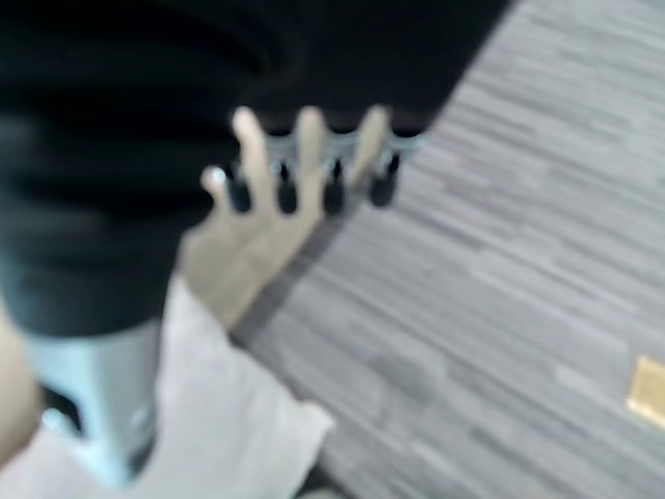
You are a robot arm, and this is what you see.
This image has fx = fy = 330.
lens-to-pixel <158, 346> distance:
0.081 m
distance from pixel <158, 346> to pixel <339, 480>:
0.566 m
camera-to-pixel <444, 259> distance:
0.698 m
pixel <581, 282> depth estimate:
0.646 m
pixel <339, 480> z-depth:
0.535 m
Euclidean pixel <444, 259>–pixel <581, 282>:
0.258 m
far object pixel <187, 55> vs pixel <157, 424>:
Pixel <157, 424>
